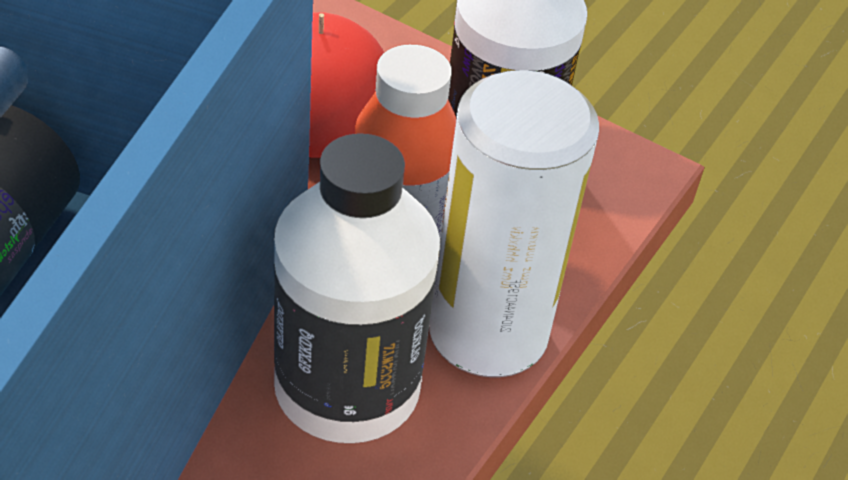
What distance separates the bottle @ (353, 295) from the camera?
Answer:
19.3 in
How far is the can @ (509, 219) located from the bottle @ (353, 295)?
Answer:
2.6 in
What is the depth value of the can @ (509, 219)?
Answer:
20.0 in
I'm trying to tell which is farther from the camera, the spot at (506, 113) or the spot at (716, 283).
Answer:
the spot at (716, 283)
